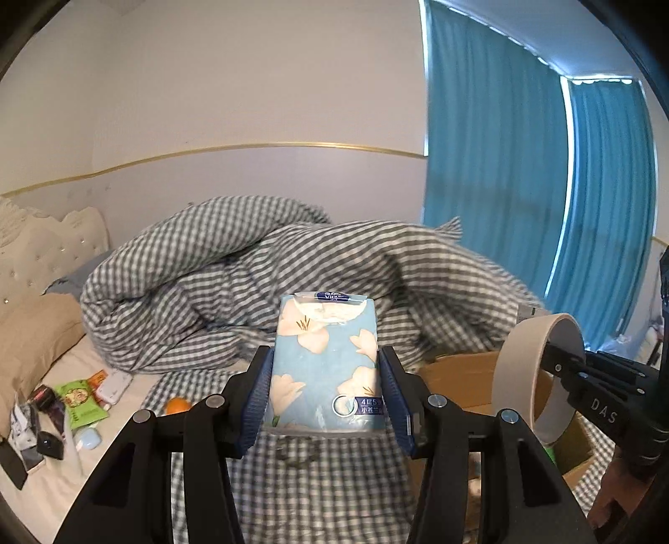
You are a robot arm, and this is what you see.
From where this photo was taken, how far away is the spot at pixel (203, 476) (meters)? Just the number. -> 0.043
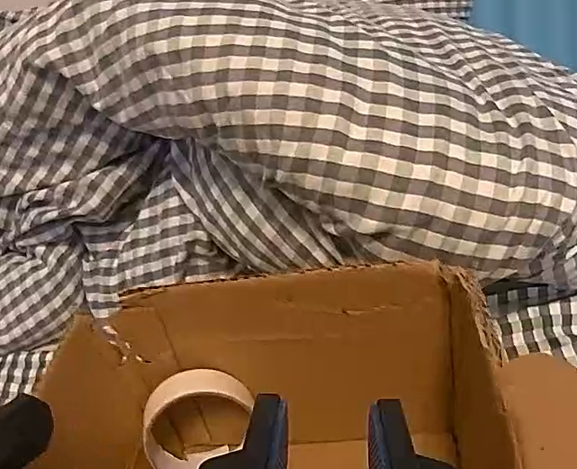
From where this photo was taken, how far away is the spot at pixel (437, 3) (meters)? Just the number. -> 0.826
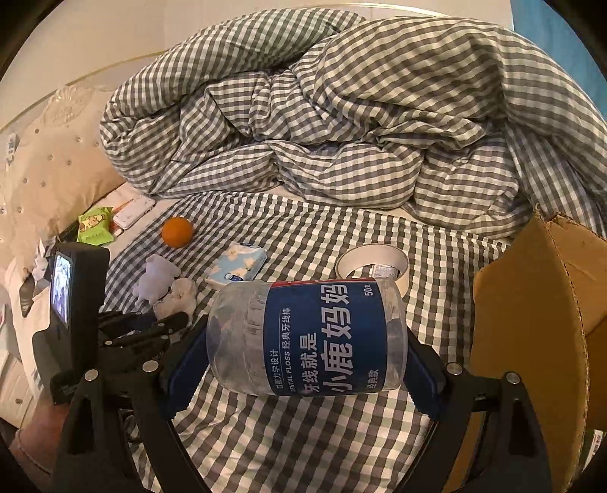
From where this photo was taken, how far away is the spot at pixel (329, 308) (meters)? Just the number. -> 0.097
